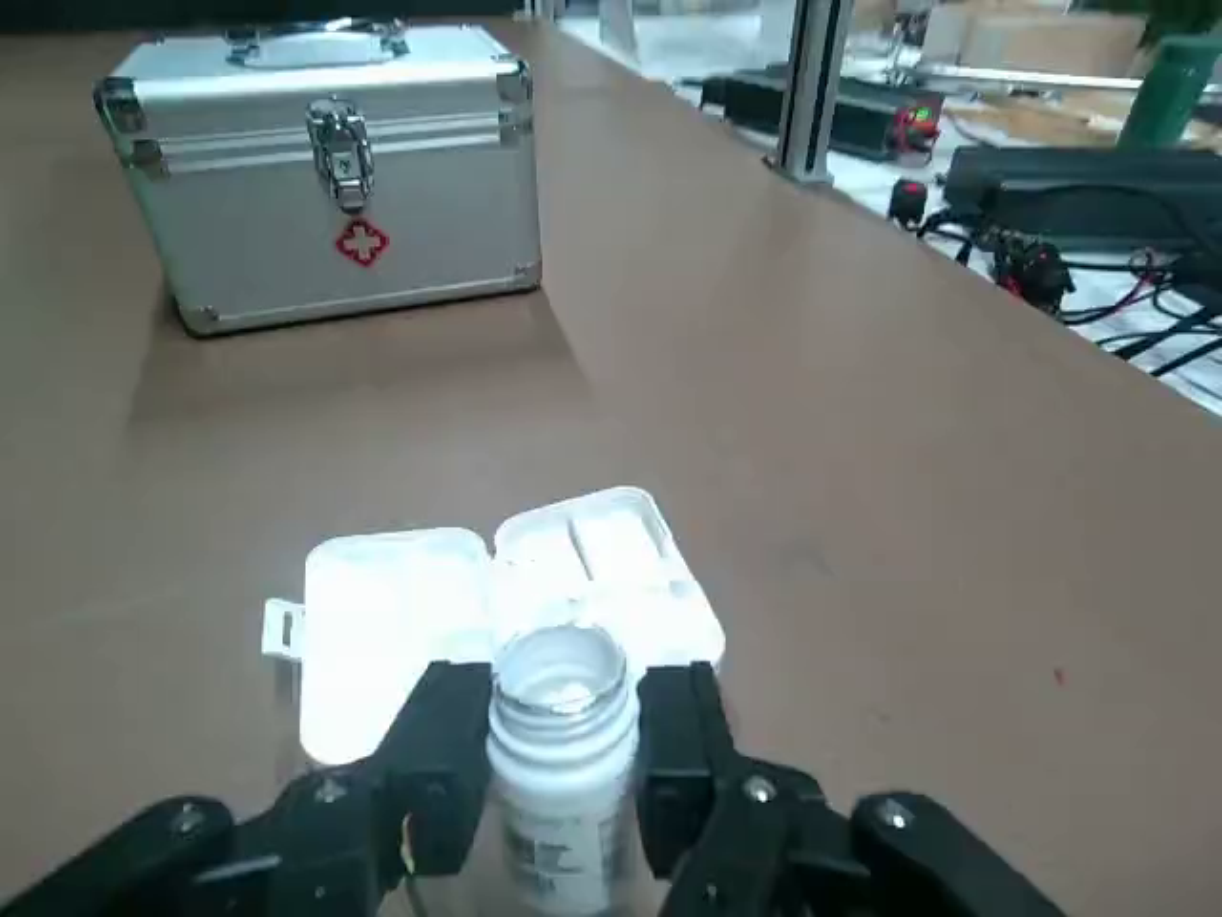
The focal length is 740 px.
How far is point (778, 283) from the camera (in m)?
0.58
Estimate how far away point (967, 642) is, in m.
0.31
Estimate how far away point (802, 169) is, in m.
0.76
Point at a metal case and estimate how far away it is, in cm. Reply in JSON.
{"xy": [249, 190], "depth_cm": 45.0}
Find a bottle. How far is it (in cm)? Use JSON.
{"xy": [560, 793], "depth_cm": 11.8}
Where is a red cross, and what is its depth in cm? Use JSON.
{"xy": [359, 241], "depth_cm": 49.1}
